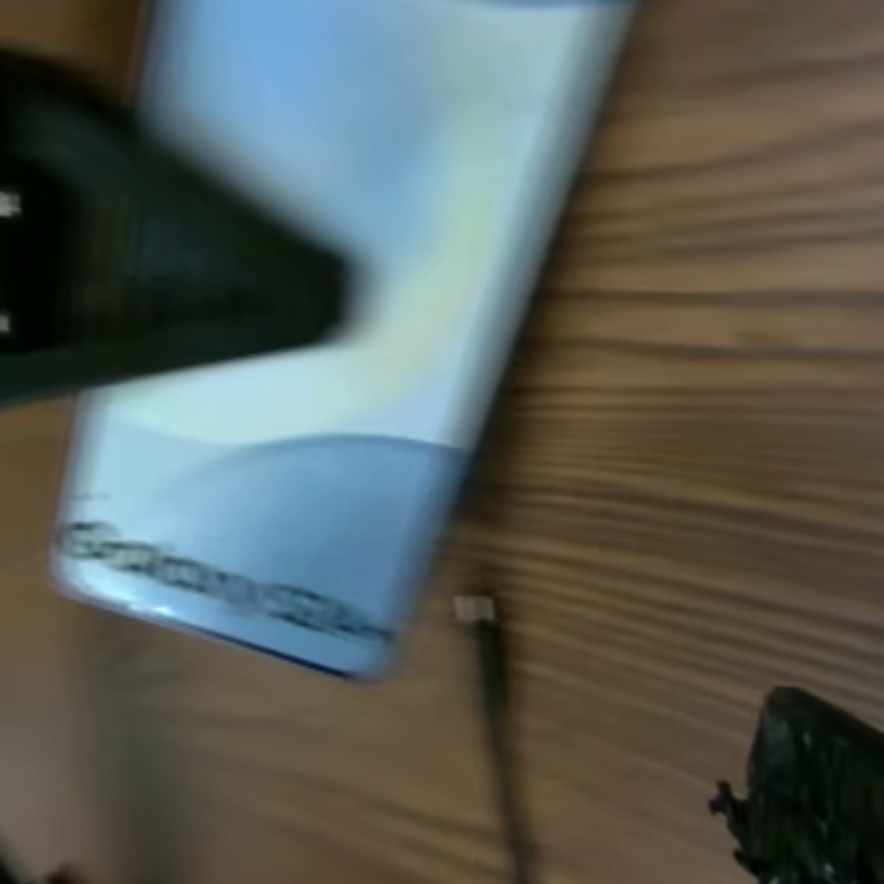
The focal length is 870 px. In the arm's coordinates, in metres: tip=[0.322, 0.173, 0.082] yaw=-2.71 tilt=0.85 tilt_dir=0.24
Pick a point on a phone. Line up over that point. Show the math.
Phone: at (382, 67)
Spot straight below the gripper: (734, 508)
Offset right in the picture ≈ -0.055 m
Offset up in the picture ≈ 0.076 m
Picture right, in the arm's axes = (cos(yaw), sin(yaw)) = (cos(-2.71), sin(-2.71)) = (-0.908, -0.418)
Picture up, in the arm's axes = (-sin(yaw), cos(yaw)) = (0.418, -0.908)
Move = offset right * picture right + offset up * picture up = -0.055 * (-0.908, -0.418) + 0.076 * (0.418, -0.908) = (0.082, -0.046) m
Target = tip + move = (0.322, 0.173) + (0.082, -0.046) = (0.404, 0.127) m
Distance to move = sqrt(0.082^2 + (-0.046)^2) = 0.094 m
Lined up to begin with (within 0.02 m)? 0.094 >= 0.02, so no
